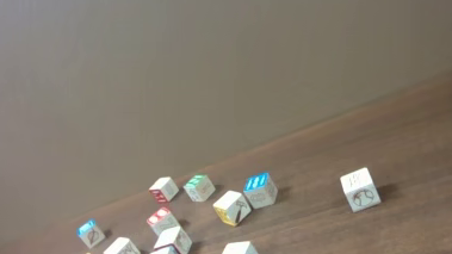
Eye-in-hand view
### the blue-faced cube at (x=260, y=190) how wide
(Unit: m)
0.037 m

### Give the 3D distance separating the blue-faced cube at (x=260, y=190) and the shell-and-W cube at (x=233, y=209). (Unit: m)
0.041 m

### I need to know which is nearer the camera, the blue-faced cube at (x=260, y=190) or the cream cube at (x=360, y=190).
The cream cube

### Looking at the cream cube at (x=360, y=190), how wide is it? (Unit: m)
0.029 m

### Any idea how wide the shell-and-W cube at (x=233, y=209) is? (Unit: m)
0.038 m

